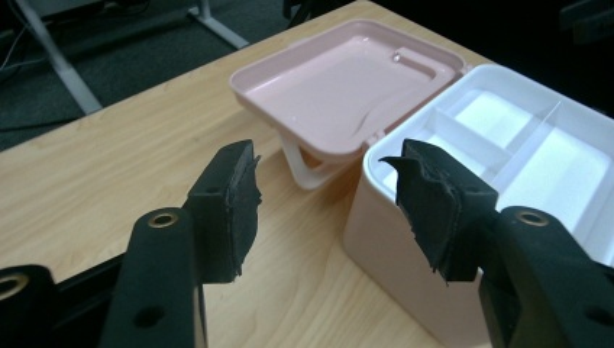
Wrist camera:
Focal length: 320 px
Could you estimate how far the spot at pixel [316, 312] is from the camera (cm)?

28.5 centimetres.

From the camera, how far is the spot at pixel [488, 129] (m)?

0.294 metres.

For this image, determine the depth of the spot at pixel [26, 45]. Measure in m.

1.512 metres.

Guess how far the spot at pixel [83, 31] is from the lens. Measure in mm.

1675 millimetres.

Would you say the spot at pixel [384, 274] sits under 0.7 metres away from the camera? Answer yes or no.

Yes.

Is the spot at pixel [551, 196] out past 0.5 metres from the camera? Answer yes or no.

No.

